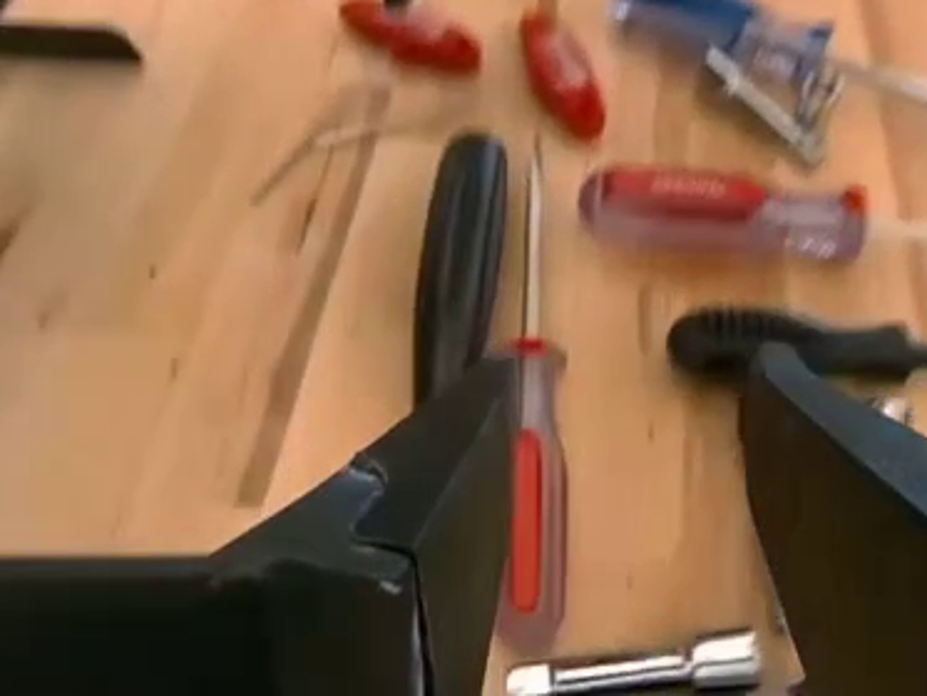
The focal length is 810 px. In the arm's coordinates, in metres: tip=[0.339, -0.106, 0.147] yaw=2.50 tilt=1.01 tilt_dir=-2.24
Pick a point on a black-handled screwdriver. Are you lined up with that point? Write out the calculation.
Black-handled screwdriver: pixel (461, 254)
Where the gripper would land if it went straight down: (564, 650)
Error right in the image: about -0.038 m
Error up in the image: about 0.123 m
Image right, in the arm's axes = (cos(yaw), sin(yaw)) = (cos(2.50), sin(2.50)) = (-0.801, 0.598)
Image up, in the arm's axes = (-sin(yaw), cos(yaw)) = (-0.598, -0.801)
Move = error right * image right + error up * image up = -0.038 * (-0.801, 0.598) + 0.123 * (-0.598, -0.801) = (-0.043, -0.121) m
Target = tip + move = (0.339, -0.106) + (-0.043, -0.121) = (0.296, -0.227) m
Length of the move = sqrt((-0.043)^2 + (-0.121)^2) = 0.128 m
Lined up (within 0.02 m)? 0.128 >= 0.02, so no
